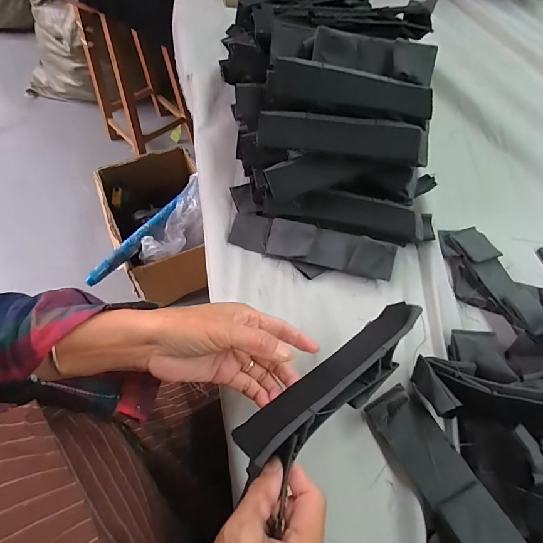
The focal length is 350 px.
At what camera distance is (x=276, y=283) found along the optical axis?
1.327 feet

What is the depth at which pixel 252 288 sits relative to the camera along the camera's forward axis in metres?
0.409

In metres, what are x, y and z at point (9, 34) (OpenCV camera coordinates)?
(-1.349, -1.220, 1.794)

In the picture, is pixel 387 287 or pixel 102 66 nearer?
pixel 387 287

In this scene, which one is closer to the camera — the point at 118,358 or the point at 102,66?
the point at 118,358

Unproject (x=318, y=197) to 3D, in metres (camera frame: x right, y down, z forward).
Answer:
(0.057, -0.090, 0.426)

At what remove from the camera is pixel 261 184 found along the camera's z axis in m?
0.422

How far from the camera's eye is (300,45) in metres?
0.410

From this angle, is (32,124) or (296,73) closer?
(296,73)

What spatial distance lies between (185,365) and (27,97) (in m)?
1.904

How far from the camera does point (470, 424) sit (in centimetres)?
33.9

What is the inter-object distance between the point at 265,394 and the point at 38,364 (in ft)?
0.601

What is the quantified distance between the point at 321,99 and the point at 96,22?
1074 millimetres

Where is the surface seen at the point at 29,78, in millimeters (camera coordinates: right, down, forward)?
(-1118, -892, 1614)

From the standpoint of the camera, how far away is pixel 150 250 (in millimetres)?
902

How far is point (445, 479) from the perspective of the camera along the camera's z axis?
305 mm

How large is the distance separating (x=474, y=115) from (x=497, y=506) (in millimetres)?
541

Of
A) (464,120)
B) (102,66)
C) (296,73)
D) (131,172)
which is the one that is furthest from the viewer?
(102,66)

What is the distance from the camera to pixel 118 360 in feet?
0.905

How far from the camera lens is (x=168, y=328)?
0.262m

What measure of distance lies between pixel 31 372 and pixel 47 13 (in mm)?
1578

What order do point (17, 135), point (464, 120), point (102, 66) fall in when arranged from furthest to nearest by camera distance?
point (17, 135) > point (102, 66) > point (464, 120)

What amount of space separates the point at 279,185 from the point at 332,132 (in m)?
0.086
